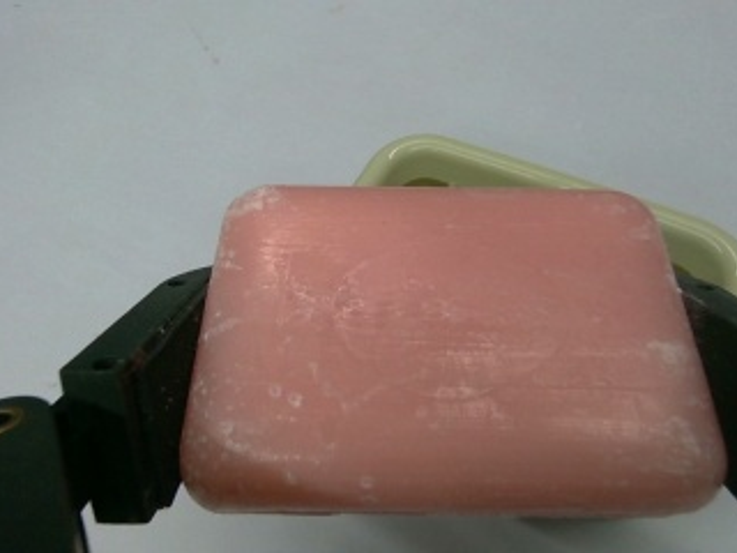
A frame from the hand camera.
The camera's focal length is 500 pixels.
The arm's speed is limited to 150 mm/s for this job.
Q: what's the real distance the cream dish located at x=712, y=238 to the pink soap located at x=452, y=351
A: Looks like 0.115 m.
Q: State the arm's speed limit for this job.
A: The arm's speed limit is 150 mm/s.
Q: I need to know: is the cream dish located at x=712, y=238 over 0.3 m from the camera? Reply YES or NO.
A: NO.
Q: How far does the pink soap located at x=452, y=351 lie from the point of view of this shot?
A: About 0.068 m.
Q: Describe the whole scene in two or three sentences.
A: A dark gripper holds a pink, rounded rectangular bar, which looks like soap with whitish marks on it, close to the camera. Behind it, a pale yellow-green dish is partly hidden from view. The background is a plain, pale surface.
Q: So which is further, the spot at pixel x=120, y=385 or the spot at pixel x=669, y=519?
A: My answer is the spot at pixel x=669, y=519.
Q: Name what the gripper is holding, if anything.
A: A pink bar of soap
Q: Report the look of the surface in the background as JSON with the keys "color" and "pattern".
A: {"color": "pale grey-white", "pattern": "plain"}
